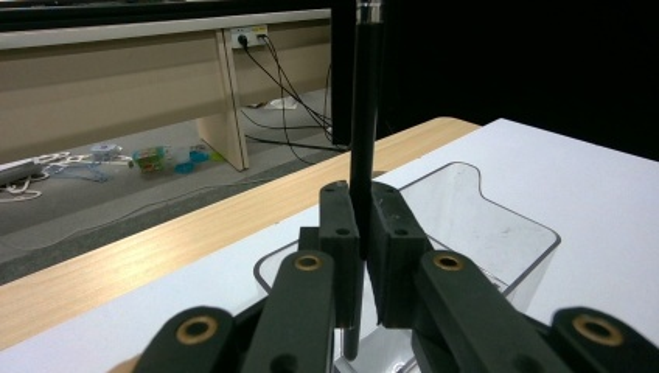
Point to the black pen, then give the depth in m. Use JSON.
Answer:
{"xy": [366, 117], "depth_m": 0.093}

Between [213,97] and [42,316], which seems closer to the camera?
[42,316]

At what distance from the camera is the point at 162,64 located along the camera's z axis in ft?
4.200

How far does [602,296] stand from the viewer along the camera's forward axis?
231 millimetres

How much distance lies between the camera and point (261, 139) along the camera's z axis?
2.041 meters

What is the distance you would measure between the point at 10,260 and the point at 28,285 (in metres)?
1.316

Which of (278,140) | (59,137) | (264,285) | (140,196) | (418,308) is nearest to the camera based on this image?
(418,308)

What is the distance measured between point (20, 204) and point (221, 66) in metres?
1.101

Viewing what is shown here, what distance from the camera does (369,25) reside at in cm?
8.3

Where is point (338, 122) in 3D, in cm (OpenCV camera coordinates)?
(3.7, -28.3, 147.6)

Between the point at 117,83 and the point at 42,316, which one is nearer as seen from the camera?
the point at 42,316

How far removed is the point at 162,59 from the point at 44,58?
351mm

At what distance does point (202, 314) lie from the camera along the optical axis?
6.1 centimetres

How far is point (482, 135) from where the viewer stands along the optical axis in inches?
17.76

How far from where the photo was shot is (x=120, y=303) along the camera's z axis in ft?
0.759

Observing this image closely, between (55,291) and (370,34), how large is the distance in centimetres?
31.5

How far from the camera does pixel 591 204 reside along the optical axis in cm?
31.9

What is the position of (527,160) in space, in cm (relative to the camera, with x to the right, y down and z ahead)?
(23.1, -3.0, 39.1)
